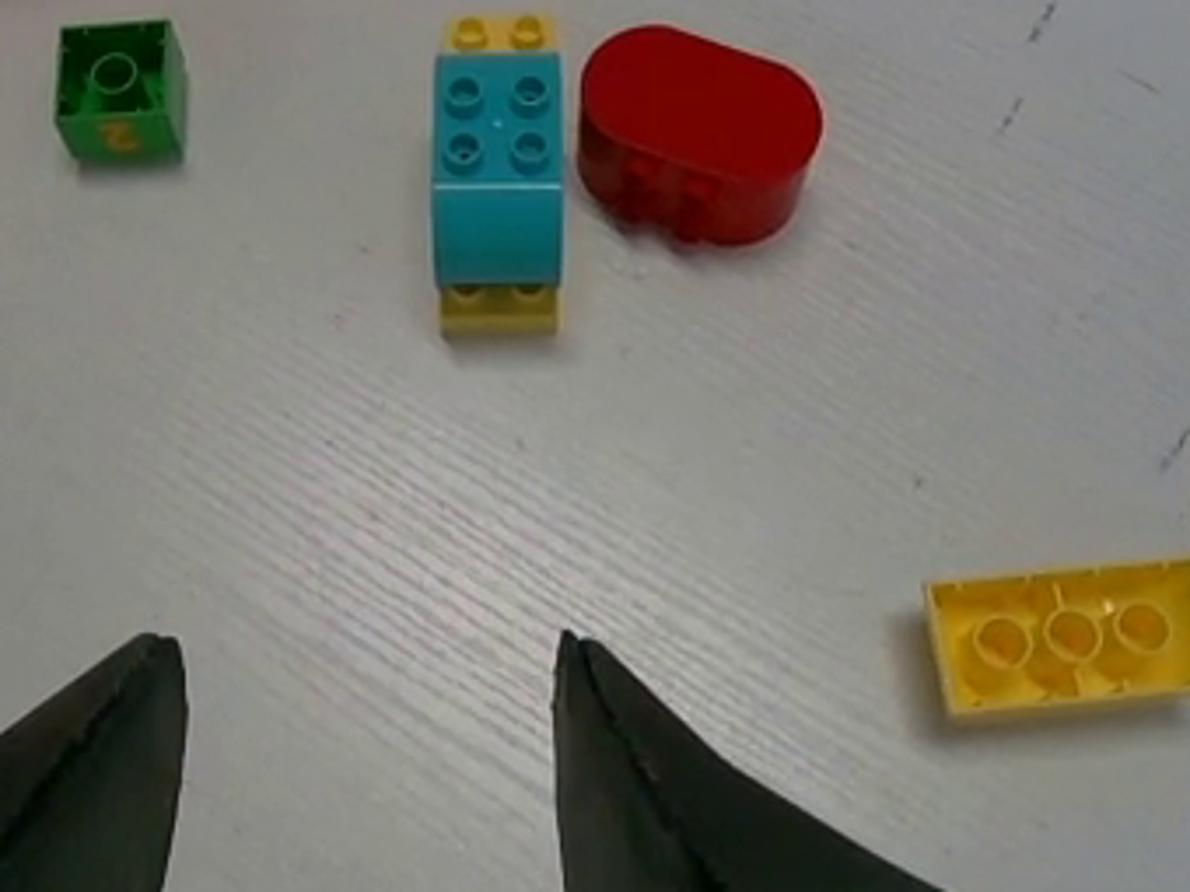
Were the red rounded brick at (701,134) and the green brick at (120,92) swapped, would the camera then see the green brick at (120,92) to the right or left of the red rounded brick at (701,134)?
Right.
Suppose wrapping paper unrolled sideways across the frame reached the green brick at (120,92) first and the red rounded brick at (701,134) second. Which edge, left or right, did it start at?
Left.
